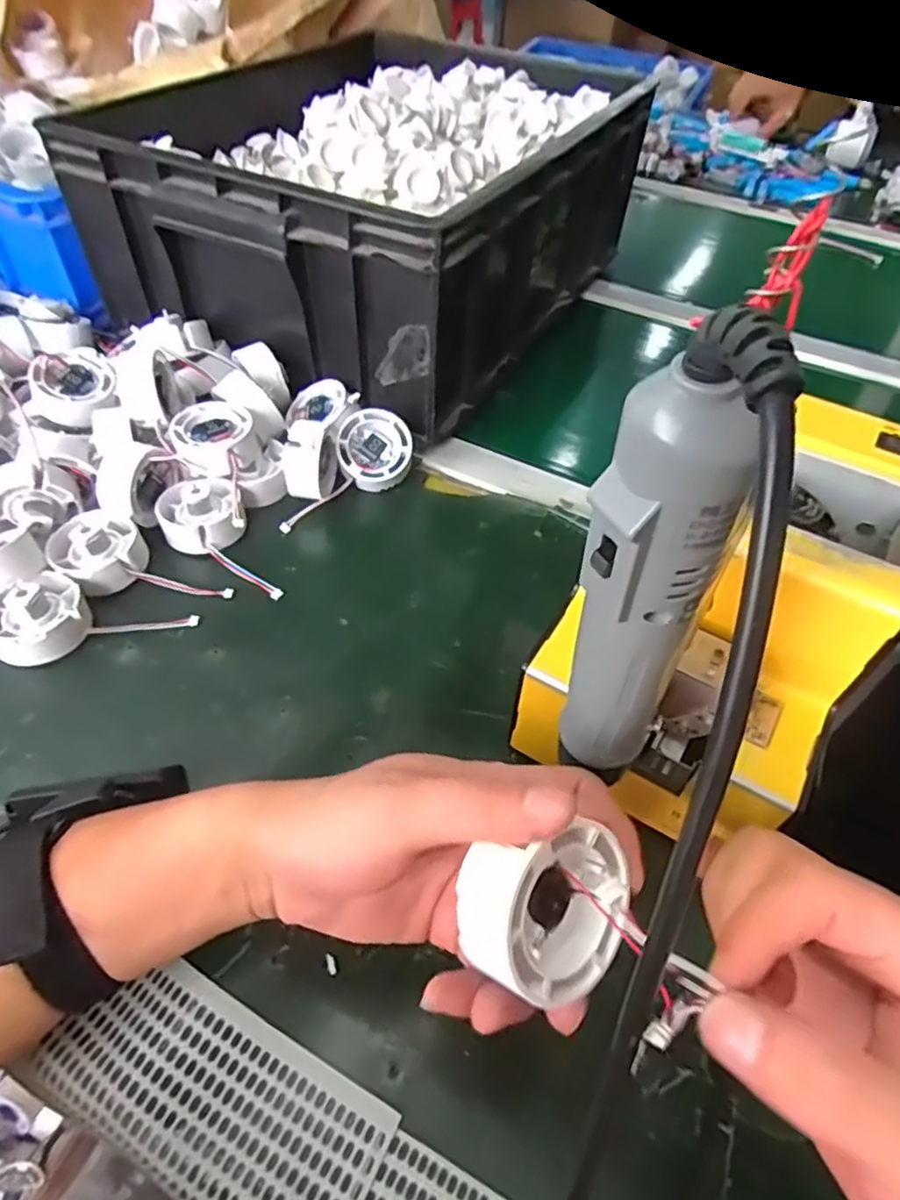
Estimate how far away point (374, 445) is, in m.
0.483
